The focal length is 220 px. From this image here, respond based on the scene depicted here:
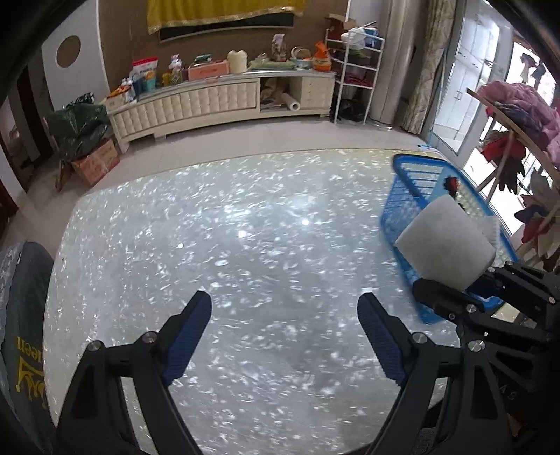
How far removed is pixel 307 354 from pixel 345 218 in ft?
0.787

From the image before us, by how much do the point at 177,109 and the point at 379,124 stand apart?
1.668m

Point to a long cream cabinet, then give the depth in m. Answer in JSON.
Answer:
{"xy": [217, 102], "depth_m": 1.243}

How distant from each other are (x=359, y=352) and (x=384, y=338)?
0.205 metres

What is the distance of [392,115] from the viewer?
155.6 cm

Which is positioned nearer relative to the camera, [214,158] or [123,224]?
[123,224]

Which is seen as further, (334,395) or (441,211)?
(334,395)

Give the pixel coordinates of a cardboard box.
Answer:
(98,161)

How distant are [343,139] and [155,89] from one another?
1.387 m

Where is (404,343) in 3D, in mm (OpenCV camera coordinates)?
(49, 44, 68)

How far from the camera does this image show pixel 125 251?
309mm

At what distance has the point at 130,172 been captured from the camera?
1106 mm

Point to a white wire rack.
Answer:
(354,70)

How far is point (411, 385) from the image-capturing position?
0.047 meters

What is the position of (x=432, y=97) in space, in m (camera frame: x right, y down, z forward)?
(1.368, -1.253, 1.291)

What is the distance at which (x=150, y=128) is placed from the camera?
1212mm

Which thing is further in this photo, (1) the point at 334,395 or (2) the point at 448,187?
(2) the point at 448,187

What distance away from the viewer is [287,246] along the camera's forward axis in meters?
0.335

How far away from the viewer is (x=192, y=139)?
1.312m

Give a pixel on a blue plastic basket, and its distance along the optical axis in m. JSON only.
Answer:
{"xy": [410, 186], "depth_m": 0.244}

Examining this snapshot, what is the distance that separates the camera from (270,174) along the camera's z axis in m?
0.437
